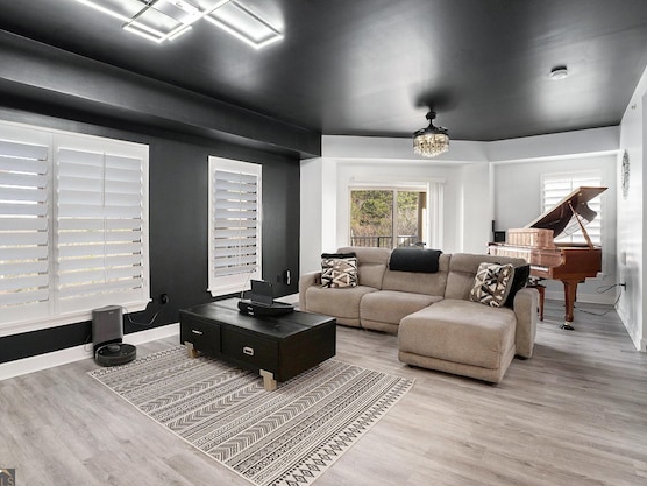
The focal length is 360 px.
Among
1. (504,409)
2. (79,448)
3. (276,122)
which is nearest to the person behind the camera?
(79,448)

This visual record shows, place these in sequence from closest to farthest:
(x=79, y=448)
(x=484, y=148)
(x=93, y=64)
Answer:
(x=79, y=448)
(x=93, y=64)
(x=484, y=148)

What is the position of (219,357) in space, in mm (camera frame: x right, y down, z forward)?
(-904, 987, 3130)

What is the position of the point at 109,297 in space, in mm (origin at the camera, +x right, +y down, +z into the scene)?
(-2137, 547, 3589)

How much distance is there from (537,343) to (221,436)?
339 centimetres

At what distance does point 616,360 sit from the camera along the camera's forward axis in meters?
3.45

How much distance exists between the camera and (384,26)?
8.44ft

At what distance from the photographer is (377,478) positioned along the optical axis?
1814 millimetres

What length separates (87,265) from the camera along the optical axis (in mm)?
3385

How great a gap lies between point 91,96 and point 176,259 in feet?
6.13

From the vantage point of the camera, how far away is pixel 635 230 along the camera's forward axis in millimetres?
3965

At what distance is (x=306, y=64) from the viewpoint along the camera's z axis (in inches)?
126

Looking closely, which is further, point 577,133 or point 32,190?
point 577,133

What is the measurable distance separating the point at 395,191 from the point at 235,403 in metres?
5.12

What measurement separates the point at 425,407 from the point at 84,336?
3.13m

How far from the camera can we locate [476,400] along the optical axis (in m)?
2.65

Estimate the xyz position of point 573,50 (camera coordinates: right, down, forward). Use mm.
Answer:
(2008, -1547, 3001)

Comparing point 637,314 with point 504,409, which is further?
point 637,314

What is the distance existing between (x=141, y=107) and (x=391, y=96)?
101 inches

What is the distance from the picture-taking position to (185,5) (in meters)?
2.22

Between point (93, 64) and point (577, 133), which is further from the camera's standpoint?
point (577, 133)

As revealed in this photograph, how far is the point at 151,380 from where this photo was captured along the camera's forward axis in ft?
9.53

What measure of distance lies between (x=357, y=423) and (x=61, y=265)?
2890 mm
